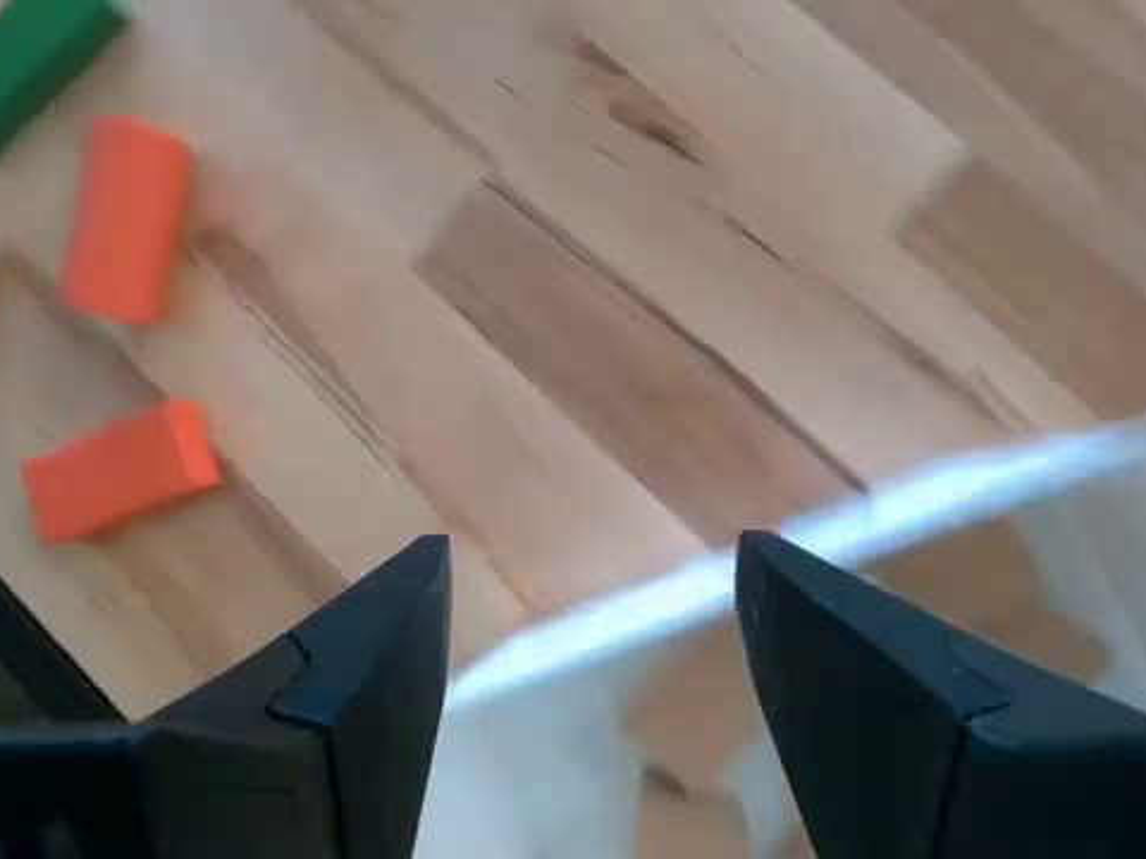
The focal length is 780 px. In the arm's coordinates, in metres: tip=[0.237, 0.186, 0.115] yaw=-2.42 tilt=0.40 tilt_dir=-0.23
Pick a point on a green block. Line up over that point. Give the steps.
Green block: pixel (39, 44)
Spot straight below the gripper: (667, 476)
Gap right in the picture ≈ -0.206 m
Gap up in the picture ≈ 0.143 m
Picture right, in the arm's axes = (cos(yaw), sin(yaw)) = (cos(-2.42), sin(-2.42)) = (-0.751, -0.661)
Picture up, in the arm's axes = (-sin(yaw), cos(yaw)) = (0.661, -0.751)
Move = gap right × picture right + gap up × picture up = -0.206 × (-0.751, -0.661) + 0.143 × (0.661, -0.751) = (0.249, 0.029) m
Target = tip + move = (0.237, 0.186) + (0.249, 0.029) = (0.486, 0.215) m
Distance to move = √(0.249² + 0.029²) = 0.251 m
Already lined up (within 0.02 m)? 0.251 ≥ 0.02, so no
